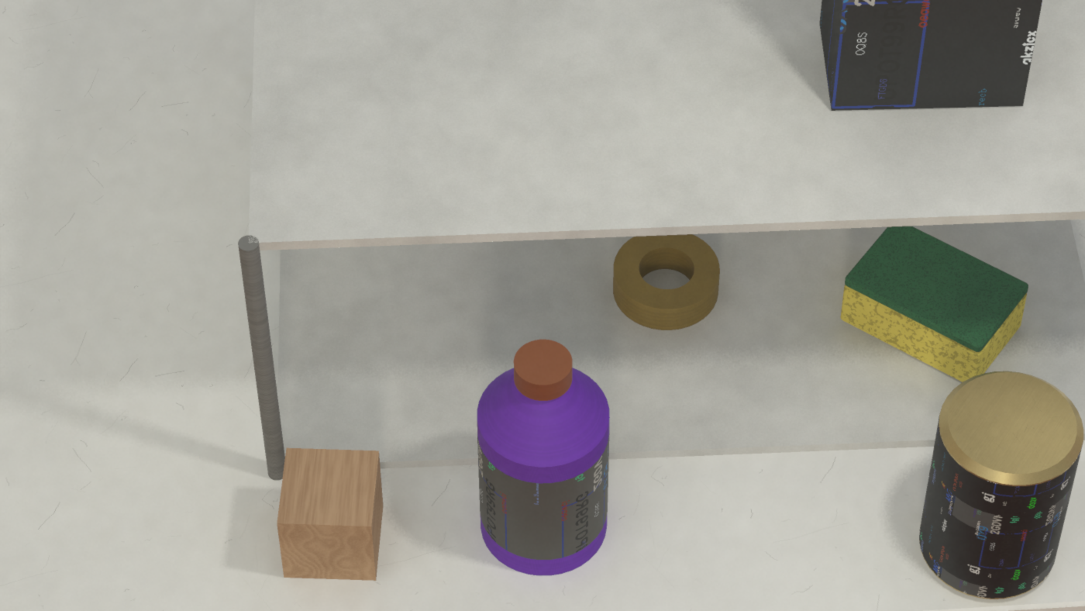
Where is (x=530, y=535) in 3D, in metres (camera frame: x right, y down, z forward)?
(-0.006, 0.121, 1.470)

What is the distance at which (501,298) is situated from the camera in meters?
1.616

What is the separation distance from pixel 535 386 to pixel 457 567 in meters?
0.145

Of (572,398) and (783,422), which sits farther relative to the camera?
(783,422)

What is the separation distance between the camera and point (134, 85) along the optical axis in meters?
1.738

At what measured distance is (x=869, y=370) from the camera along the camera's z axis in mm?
1581

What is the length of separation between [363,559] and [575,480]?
0.421 ft

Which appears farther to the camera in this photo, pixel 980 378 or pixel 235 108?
pixel 235 108

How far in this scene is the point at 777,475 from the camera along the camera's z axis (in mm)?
1540

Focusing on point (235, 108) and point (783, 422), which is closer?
point (783, 422)

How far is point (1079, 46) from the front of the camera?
1485 mm

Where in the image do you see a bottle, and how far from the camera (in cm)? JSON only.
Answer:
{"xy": [543, 463], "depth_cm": 142.3}

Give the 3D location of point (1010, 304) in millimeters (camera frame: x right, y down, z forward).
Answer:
(263, -1, 1563)

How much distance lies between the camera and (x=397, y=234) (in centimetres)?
139.9

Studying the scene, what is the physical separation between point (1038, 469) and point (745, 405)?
21.2 centimetres

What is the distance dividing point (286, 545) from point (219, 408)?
129 millimetres

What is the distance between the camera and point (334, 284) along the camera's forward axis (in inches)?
63.91

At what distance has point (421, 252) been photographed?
163.9 cm
